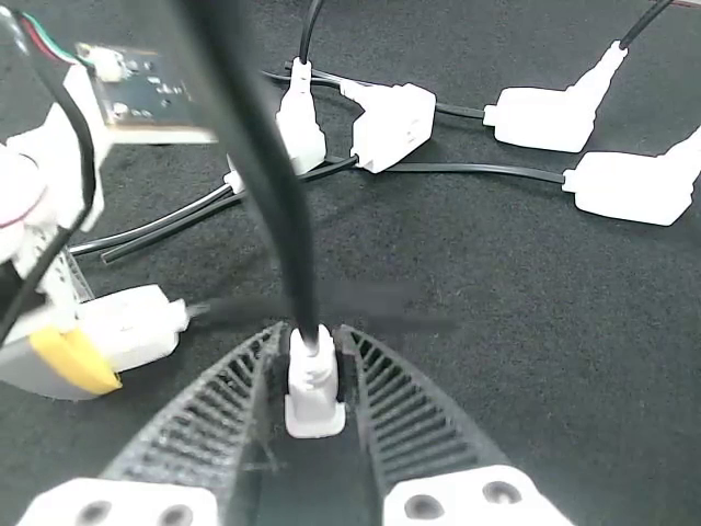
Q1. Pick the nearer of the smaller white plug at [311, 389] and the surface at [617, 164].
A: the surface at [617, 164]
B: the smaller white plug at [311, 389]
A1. B

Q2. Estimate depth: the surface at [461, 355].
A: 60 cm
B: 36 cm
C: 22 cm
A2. C

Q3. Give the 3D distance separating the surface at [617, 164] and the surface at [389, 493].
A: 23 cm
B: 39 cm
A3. A

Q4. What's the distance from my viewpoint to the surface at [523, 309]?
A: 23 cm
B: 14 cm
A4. A

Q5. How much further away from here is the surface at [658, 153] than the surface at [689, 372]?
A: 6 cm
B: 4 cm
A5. A

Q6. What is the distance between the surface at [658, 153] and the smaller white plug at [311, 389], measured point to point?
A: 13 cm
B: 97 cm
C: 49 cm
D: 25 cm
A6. D

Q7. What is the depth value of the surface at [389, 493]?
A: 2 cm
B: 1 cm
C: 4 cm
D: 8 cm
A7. D

